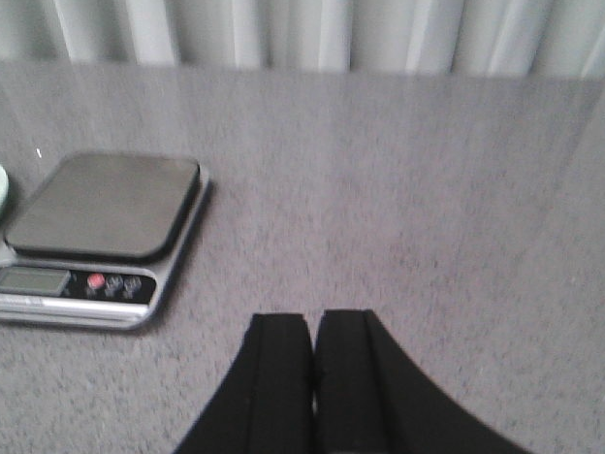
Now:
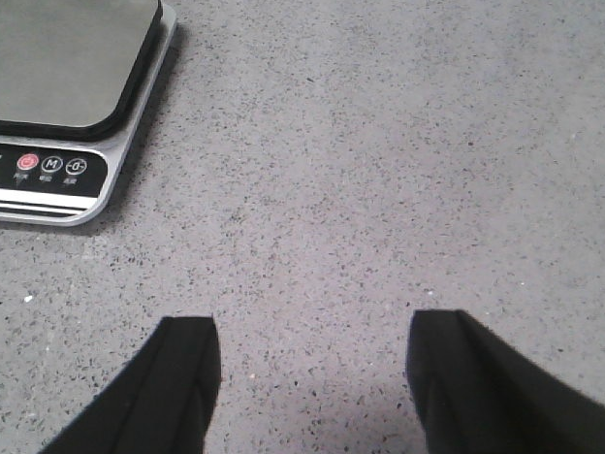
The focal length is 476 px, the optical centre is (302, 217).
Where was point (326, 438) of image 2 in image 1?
out of view
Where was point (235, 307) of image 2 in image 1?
hidden
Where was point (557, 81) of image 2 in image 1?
[501, 215]
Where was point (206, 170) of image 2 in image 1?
[230, 285]
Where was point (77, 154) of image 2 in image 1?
[133, 274]
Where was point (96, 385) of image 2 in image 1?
[141, 453]
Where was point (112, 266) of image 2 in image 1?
[156, 360]
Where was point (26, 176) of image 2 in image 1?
[95, 291]
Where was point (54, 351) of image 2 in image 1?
[109, 427]
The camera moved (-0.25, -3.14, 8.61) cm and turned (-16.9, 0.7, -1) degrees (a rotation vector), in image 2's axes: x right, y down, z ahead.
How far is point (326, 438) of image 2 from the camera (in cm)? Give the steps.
Match in image 1: out of view, so can't triangulate
Depth by eye ≈ 22.7 cm
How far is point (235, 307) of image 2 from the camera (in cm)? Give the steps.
Match in image 1: hidden, so can't triangulate
Depth by eye ≈ 26.1 cm
